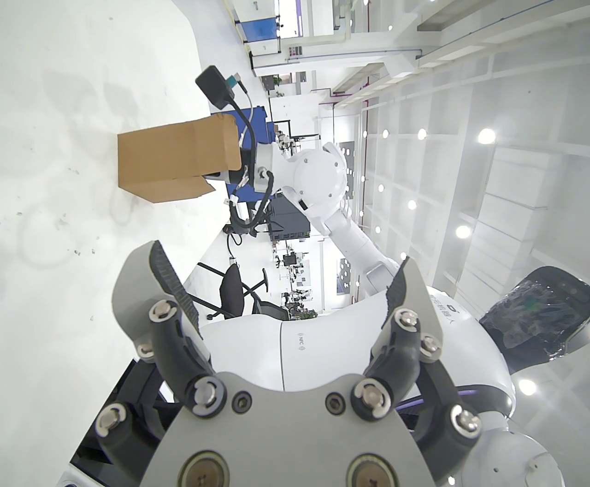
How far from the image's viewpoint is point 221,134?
11.60 inches

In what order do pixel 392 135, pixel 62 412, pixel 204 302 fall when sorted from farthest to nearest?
pixel 392 135
pixel 204 302
pixel 62 412

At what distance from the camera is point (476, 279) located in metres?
3.87

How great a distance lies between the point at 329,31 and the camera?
4.46m

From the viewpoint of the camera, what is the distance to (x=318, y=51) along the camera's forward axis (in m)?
4.58

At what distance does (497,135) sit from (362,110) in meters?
3.86

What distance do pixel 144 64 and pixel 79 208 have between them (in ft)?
1.03

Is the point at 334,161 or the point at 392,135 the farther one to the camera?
the point at 392,135

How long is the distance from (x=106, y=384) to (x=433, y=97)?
5824 millimetres

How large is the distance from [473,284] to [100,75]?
17.392 ft

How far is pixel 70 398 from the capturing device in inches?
7.89

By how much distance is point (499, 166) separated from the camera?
3.29 m

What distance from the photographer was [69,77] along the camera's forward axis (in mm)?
223

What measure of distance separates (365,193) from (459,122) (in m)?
3.14

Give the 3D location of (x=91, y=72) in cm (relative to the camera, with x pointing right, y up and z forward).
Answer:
(-25.0, 22.5, 25.4)

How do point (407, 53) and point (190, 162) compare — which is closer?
point (190, 162)

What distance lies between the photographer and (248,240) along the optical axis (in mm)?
3970

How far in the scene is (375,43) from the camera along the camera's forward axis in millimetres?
4156

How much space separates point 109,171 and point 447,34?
5.77m

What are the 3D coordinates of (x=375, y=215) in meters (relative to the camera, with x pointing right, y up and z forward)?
(2.564, 0.986, 6.372)

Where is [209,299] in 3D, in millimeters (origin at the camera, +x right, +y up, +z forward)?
(-782, -508, 2211)

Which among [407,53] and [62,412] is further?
[407,53]

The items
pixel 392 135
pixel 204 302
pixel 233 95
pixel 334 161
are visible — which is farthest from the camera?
pixel 392 135
